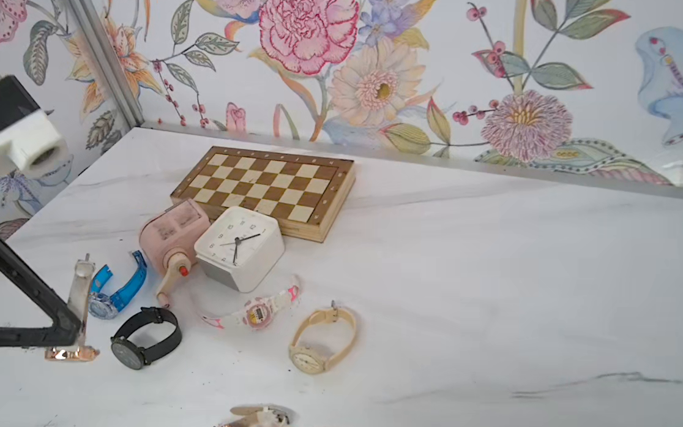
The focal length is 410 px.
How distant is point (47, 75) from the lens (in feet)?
2.27

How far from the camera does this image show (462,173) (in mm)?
575

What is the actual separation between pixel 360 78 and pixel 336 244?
24.1 cm

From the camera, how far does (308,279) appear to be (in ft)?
1.55

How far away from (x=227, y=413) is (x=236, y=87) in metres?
0.53

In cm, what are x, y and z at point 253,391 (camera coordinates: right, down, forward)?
(-8.6, 16.0, 37.7)

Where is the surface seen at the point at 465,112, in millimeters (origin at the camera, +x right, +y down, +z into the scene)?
(149, -118, 594)

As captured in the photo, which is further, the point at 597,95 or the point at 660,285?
the point at 597,95

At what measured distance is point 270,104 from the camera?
0.71 metres

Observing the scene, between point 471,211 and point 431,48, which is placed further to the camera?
point 431,48

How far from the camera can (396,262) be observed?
477 millimetres

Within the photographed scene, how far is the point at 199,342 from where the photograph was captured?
42.2cm

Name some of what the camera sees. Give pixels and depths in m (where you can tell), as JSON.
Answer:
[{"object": "cream watch", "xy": [323, 337], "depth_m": 0.414}, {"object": "black watch", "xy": [143, 337]}, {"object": "blue watch", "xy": [119, 300], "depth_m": 0.450}, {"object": "marble table", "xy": [566, 318], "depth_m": 0.412}, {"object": "chessboard", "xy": [265, 188], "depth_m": 0.558}, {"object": "white clock", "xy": [239, 245], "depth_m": 0.472}]

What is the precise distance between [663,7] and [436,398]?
395 millimetres

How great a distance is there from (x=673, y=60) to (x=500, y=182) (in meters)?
0.17

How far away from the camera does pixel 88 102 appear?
2.546 feet

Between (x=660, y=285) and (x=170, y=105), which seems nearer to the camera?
(x=660, y=285)

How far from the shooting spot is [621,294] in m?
0.43
